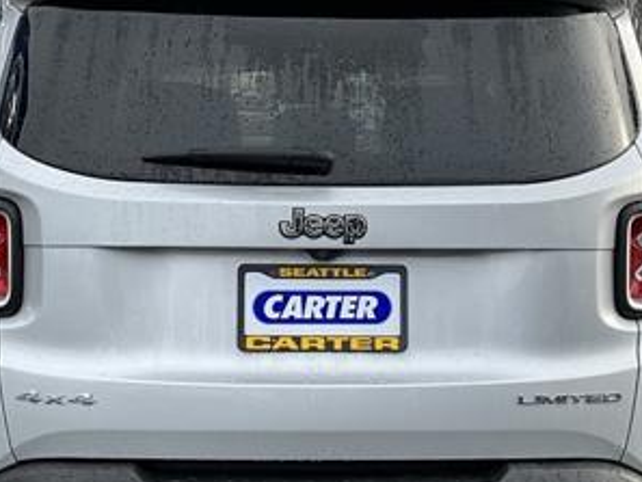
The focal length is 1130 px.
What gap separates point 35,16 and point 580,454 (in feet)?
5.18

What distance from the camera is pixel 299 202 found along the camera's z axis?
94.7 inches

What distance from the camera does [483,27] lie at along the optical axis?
2.59 meters

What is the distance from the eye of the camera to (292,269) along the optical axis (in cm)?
241

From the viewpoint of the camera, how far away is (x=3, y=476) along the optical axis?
242cm

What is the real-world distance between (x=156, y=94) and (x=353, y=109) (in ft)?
1.43

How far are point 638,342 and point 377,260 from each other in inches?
23.9

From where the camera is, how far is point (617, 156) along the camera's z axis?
98.9 inches

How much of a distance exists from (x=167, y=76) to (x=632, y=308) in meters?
1.15

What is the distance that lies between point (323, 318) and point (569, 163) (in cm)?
64

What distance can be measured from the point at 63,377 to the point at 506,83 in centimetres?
117

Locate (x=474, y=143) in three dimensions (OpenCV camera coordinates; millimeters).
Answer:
(338, -214, 2479)

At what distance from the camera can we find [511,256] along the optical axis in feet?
7.96

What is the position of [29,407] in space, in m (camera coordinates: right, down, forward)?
(-0.62, 0.35, 2.39)

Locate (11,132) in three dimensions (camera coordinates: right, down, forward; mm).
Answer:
(-689, -241, 2528)

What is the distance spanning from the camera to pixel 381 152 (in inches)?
97.0

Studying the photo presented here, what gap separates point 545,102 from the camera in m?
2.53

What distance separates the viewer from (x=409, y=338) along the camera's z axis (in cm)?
242
